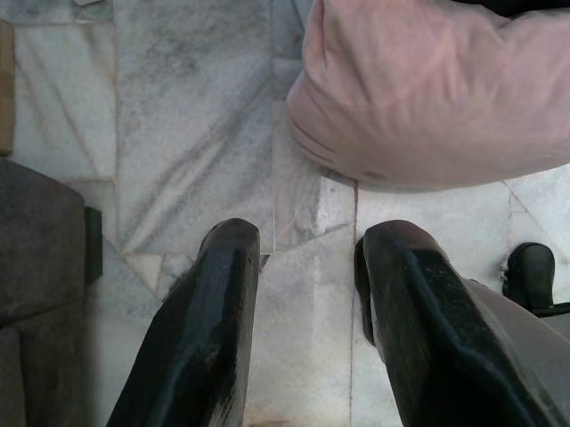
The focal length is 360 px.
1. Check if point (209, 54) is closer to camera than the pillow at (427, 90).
no
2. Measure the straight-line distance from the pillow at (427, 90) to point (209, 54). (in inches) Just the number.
17.8
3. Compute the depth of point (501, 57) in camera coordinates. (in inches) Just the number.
12.5
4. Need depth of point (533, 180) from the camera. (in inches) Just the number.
24.4
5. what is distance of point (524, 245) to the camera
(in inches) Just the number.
24.4
